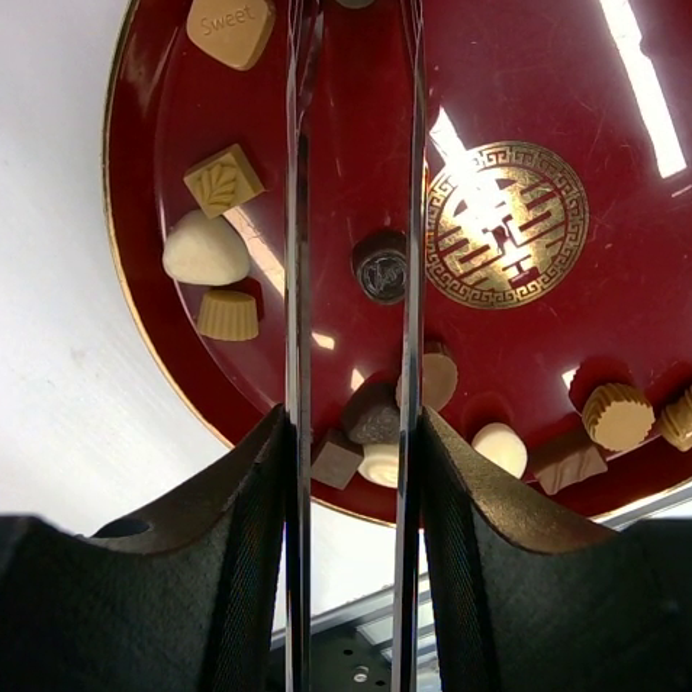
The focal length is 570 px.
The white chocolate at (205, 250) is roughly 3.1 cm across.
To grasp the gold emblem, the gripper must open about 6.5 cm.
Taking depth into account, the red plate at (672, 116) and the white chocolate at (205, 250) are 18.3 cm apart.
